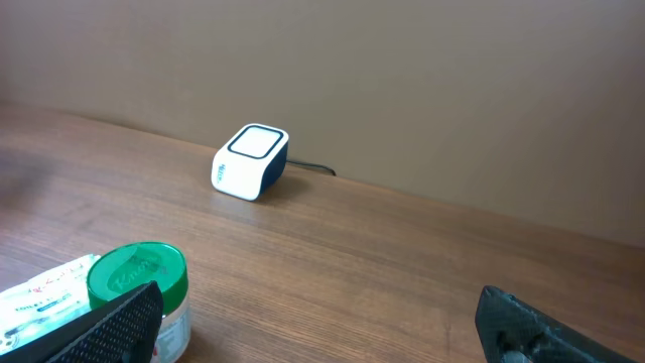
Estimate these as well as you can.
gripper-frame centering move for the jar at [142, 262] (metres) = left by 0.135, down by 0.088
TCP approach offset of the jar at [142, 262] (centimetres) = 12.5
